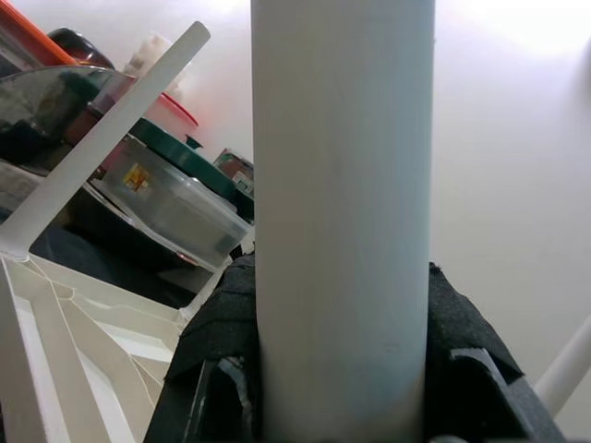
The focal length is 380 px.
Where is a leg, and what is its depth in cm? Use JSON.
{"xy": [343, 211], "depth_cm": 5.5}
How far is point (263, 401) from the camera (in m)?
0.06
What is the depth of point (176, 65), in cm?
50.4
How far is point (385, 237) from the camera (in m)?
0.06
